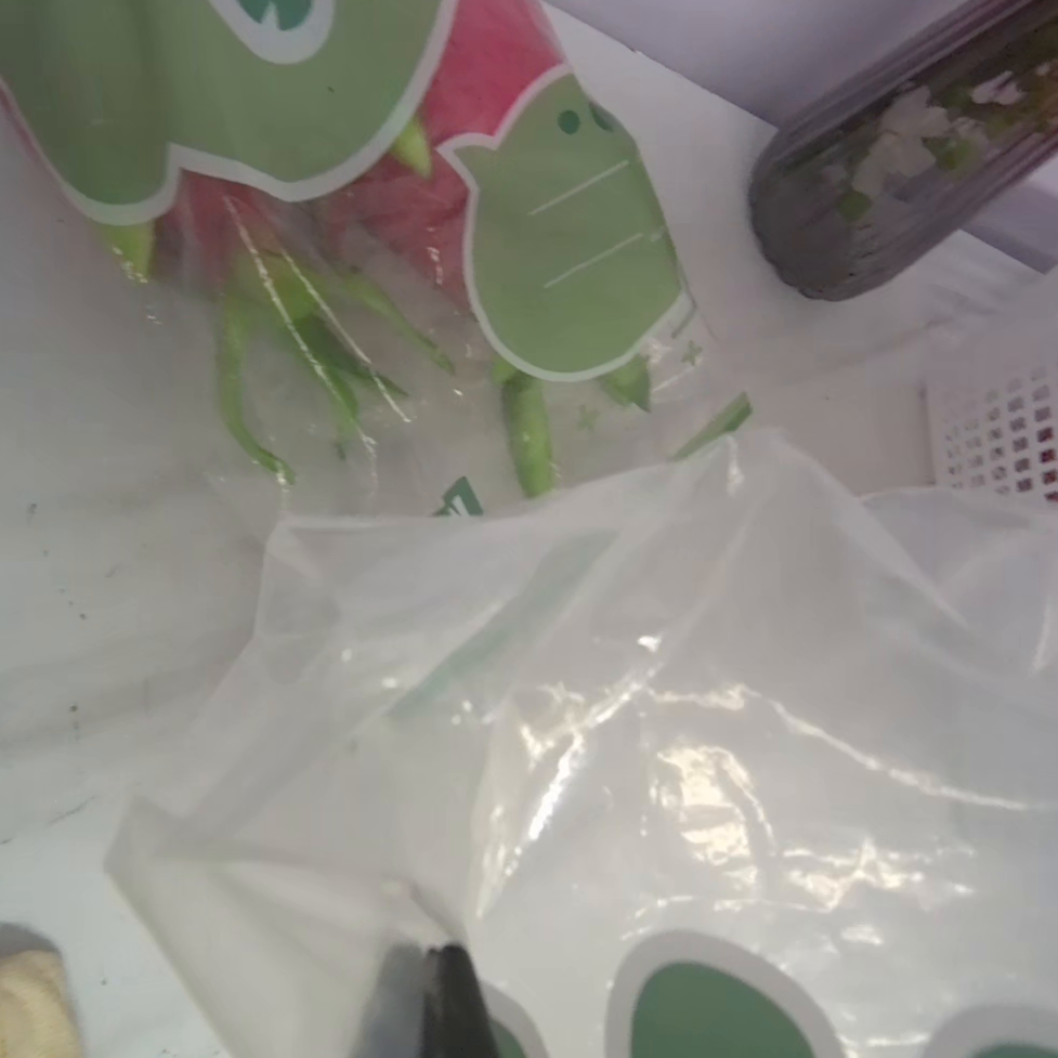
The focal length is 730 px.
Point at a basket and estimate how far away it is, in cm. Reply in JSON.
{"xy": [1016, 408], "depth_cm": 39.1}
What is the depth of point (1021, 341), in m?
0.388
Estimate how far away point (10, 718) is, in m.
0.252
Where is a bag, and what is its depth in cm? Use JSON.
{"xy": [330, 142], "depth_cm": 22.3}
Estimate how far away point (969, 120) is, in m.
0.330
